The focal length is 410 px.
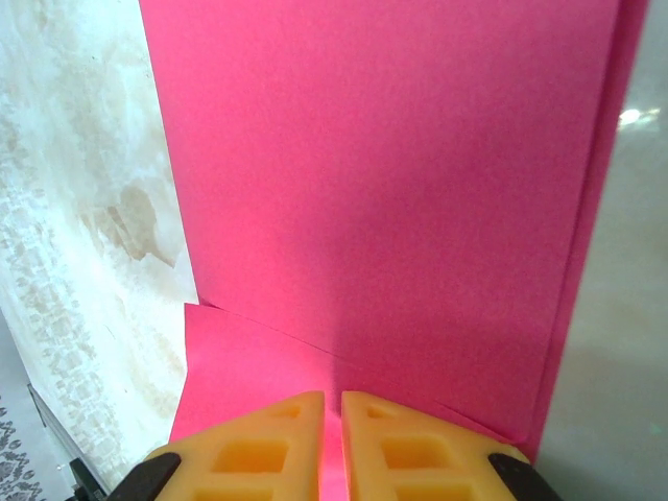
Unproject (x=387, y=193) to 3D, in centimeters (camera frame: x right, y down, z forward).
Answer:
(0.9, -1.0, 6.7)

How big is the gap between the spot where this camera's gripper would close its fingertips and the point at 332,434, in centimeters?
0.8

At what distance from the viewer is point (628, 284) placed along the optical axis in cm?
4.8

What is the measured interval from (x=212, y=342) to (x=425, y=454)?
3.03 inches

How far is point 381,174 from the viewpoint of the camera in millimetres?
67

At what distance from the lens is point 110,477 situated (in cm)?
35.4

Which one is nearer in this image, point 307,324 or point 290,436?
point 290,436

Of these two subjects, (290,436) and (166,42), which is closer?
(290,436)

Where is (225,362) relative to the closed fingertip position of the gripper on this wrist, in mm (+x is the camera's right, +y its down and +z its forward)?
(-33, -3, 31)

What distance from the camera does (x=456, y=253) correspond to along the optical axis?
0.062 metres

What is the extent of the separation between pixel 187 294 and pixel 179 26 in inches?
3.01

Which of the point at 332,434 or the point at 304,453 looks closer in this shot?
the point at 304,453

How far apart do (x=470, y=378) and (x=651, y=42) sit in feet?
0.165

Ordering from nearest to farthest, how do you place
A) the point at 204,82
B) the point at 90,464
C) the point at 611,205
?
1. the point at 611,205
2. the point at 204,82
3. the point at 90,464

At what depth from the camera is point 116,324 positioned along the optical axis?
0.639 ft

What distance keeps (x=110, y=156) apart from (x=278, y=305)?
0.087m

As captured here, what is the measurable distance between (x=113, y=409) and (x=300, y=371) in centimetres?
22.0

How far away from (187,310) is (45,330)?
0.290 meters

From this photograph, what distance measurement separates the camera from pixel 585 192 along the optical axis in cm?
4.8

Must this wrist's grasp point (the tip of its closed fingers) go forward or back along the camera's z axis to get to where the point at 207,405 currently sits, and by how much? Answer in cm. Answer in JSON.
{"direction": "forward", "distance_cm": 4.8}

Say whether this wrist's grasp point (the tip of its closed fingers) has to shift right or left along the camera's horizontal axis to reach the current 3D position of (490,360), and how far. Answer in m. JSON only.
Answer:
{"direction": "right", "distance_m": 0.024}

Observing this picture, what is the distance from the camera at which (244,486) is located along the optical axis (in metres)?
0.057

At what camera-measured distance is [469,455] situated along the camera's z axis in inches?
2.46

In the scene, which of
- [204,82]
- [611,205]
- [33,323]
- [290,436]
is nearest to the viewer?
[611,205]

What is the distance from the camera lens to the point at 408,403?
7.9 cm

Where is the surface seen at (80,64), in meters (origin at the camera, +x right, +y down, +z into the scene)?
(-0.081, -0.061, 0.130)

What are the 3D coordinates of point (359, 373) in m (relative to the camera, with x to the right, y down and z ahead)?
(0.005, 0.025, 0.086)
